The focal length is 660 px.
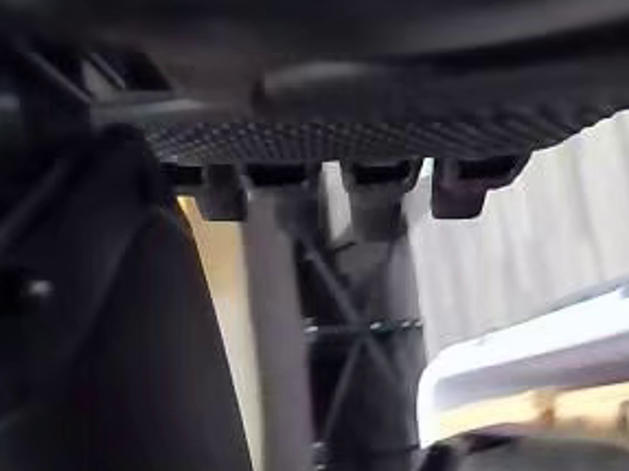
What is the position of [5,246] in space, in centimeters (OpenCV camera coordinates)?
(-2.3, 0.1, 4.7)

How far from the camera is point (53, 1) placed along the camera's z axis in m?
0.05

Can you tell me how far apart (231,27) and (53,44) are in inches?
0.57

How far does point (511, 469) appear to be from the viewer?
40.3 centimetres

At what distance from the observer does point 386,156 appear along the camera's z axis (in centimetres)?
9.0

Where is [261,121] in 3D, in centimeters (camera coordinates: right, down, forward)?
(-0.5, -1.1, 6.9)

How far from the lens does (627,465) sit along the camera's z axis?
0.32 meters

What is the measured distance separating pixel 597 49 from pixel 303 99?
2.4 cm

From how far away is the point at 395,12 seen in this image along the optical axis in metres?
0.05

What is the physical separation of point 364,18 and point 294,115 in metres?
0.01

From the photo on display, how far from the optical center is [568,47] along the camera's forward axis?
0.183 feet

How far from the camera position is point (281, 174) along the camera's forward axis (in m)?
0.12

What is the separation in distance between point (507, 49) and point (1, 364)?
0.05 m

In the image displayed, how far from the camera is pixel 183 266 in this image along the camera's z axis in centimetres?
6.5

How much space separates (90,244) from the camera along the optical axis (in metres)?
0.05

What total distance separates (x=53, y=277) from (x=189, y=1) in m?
0.02

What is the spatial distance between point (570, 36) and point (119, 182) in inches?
1.53

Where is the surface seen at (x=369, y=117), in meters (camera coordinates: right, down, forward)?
(0.005, -0.011, 0.065)
